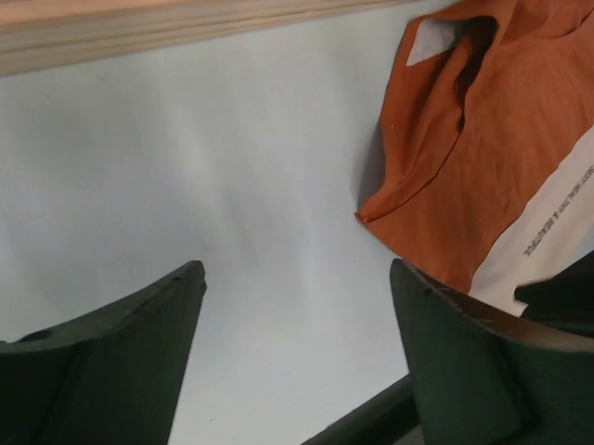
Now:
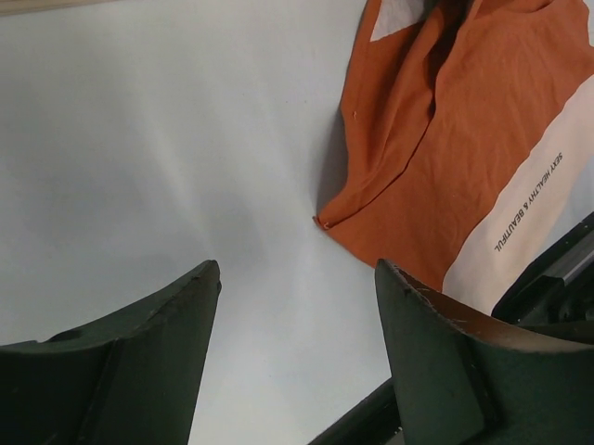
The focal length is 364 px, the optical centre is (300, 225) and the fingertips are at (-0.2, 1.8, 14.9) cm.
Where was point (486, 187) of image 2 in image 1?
[514, 195]
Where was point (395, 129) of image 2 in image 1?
[427, 140]
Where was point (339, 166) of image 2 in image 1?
[377, 170]
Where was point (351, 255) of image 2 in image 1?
[387, 249]
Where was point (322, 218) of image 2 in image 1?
[362, 214]
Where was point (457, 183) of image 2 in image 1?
[485, 189]
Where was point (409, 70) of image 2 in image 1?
[441, 90]
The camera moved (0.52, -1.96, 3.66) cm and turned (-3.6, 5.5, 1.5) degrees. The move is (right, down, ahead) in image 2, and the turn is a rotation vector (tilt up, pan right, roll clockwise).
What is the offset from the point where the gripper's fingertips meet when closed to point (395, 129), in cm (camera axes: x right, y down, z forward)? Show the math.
Same point in image 1: (427, 140)
Lens distortion: small
Corrected for the turn = (427, 140) rotated by (3.6, -5.5, -1.5) degrees = (388, 115)
Shift in y = 115 - 129 = -14 px
Pixels from centre = 115 - 225 = -110 px
Depth = (focal length * move down - pixels from centre * move ahead) / shift = (364 * (-1.96) - (-110) * 3.66) / (-14) = (-713.44 - (-402.6)) / (-14) = -310.84 / (-14) = 22.2 cm
Right of the camera = (x - centre x) * depth / focal length = (395 - 300) * 22.2 / 364 = 5.8 cm
Down from the camera = (y - centre y) * depth / focal length = (129 - 225) * 22.2 / 364 = -5.9 cm
Offset = (right, down, depth) - fingertips = (5.8, -5.9, 22.2) - (-0.2, 1.8, 14.9) = (6.0, -7.7, 7.3) cm
If I closed now, would that point be between the fingertips? no
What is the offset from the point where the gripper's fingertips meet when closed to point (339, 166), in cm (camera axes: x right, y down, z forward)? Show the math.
Same point in image 1: (377, 170)
Lens distortion: small
Corrected for the turn = (377, 170) rotated by (3.6, -5.5, -1.5) degrees = (340, 146)
Shift in y = 146 - 166 = -20 px
Pixels from centre = 146 - 225 = -79 px
Depth = (focal length * move down - pixels from centre * move ahead) / shift = (364 * (-1.96) - (-79) * 3.66) / (-20) = (-713.44 - (-289.14)) / (-20) = -424.3 / (-20) = 21.2 cm
Right of the camera = (x - centre x) * depth / focal length = (339 - 300) * 21.2 / 364 = 2.3 cm
Down from the camera = (y - centre y) * depth / focal length = (166 - 225) * 21.2 / 364 = -3.4 cm
Offset = (right, down, depth) - fingertips = (2.3, -3.4, 21.2) - (-0.2, 1.8, 14.9) = (2.5, -5.2, 6.3) cm
If I closed now, would that point be between the fingertips? no
